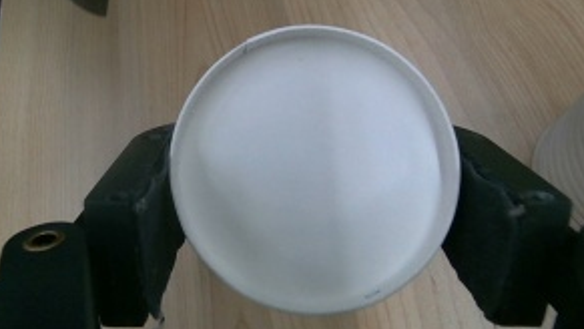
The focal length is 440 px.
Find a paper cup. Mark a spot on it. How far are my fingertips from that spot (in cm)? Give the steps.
Where the fingertips would meet: pixel (304, 165), depth ≈ 11.2 cm
Paper cup: pixel (316, 157), depth ≈ 8.4 cm
Ahead = object depth − fingertip depth = 8.4 − 11.2 = -2.8 cm
Right of the fingertips ≈ 0.0 cm
Down from the fingertips ≈ -0.4 cm
Straight-line distance = √(ahead² + right² + down²) = √((-2.8)² + 0.0² + (-0.4)²) = 2.8 cm
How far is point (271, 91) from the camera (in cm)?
8.6
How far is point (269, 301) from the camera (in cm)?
8.0
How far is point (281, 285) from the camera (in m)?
0.081
